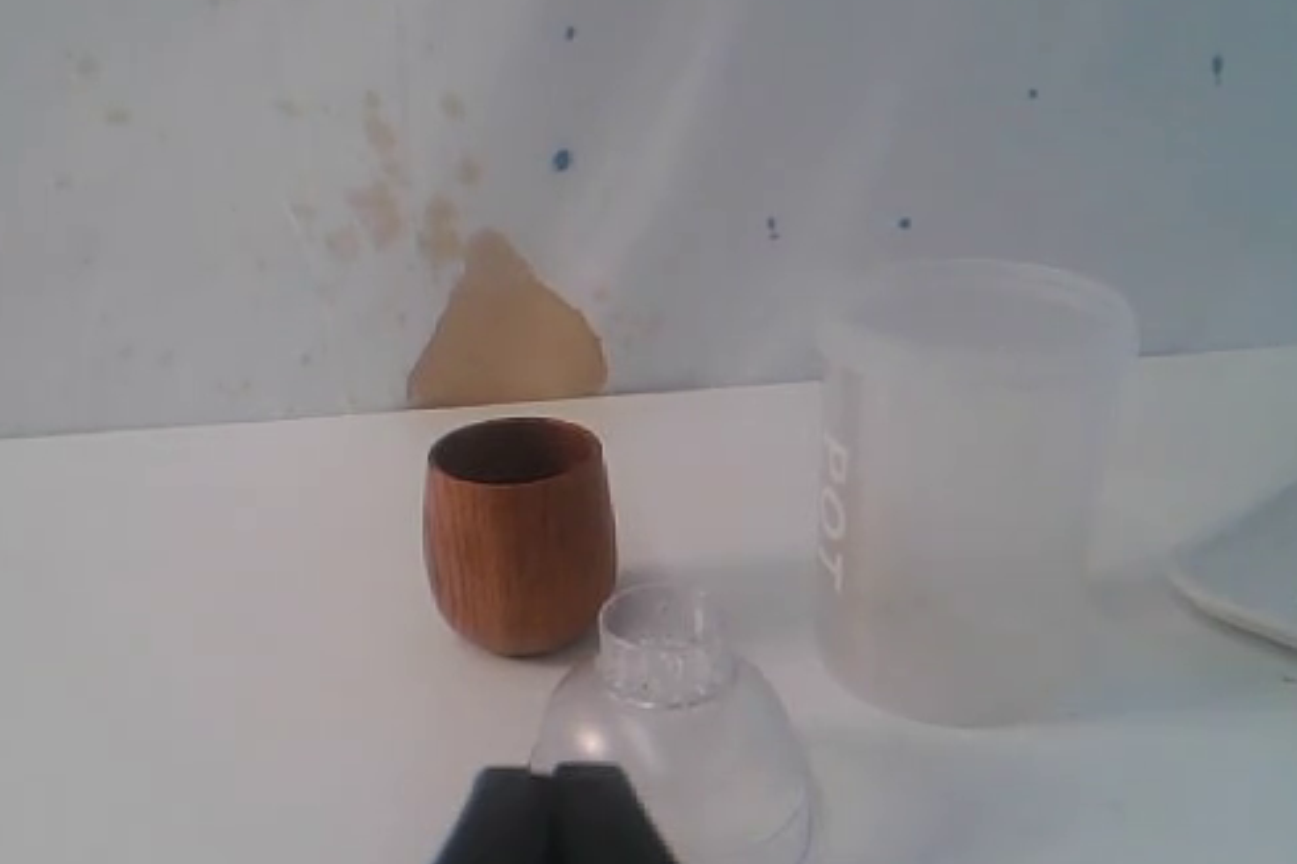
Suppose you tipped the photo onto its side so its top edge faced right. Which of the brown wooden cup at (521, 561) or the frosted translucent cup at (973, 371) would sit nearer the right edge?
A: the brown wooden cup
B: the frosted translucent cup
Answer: B
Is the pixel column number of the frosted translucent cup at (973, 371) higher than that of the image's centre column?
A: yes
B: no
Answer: A
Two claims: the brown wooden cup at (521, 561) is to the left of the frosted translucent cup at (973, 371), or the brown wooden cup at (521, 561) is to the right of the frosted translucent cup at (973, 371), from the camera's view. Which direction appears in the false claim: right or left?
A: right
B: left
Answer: A
